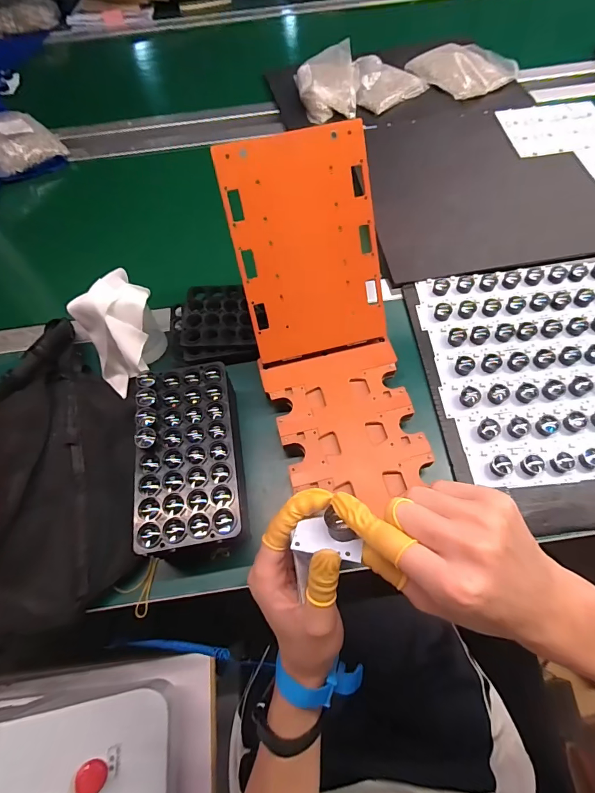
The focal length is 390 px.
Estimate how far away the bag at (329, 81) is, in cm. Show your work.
Edges: (326, 48), (326, 123)
True size ≈ 14.9 cm
Size in the image = 123 − 48 = 75 px
Distance = focal length × true size / size in the image = 390 × 14.9 / 75 = 77.5 cm
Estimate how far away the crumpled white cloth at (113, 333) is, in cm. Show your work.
Edges: (98, 278), (146, 370)
True size ≈ 12.8 cm
Size in the image = √((146 − 98)² + (370 − 278)²) = 104 px
Distance = focal length × true size / size in the image = 390 × 12.8 / 104 = 48.0 cm
